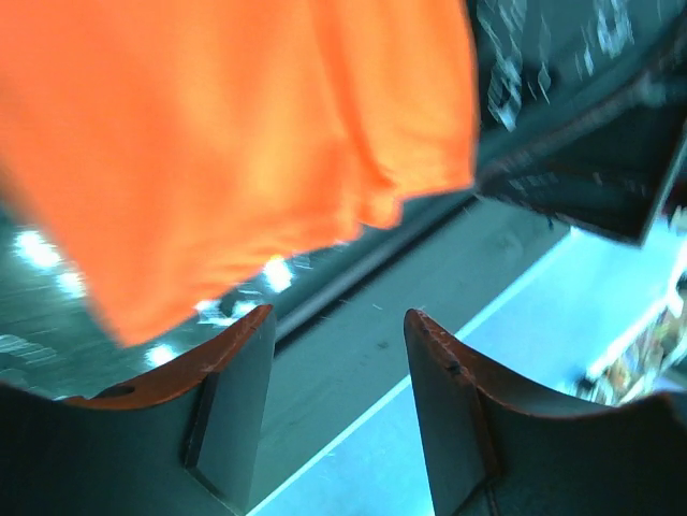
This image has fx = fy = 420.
Is it more than 800 millimetres from the camera to pixel (306, 487)?
=> No
Tell which is farther away: pixel (601, 240) or pixel (483, 489).
=> Pixel (601, 240)
How far from the camera would you say pixel (215, 440) is?
=> Approximately 82 millimetres
Depth of pixel (192, 490) from the viewer?
=> Approximately 73 millimetres
Tell me the distance from the camera to pixel (354, 103).
=> Approximately 187 millimetres
what depth is pixel (262, 372) at
=> Approximately 125 millimetres
Estimate the true distance between pixel (262, 372) and pixel (483, 489).
=> Approximately 74 millimetres
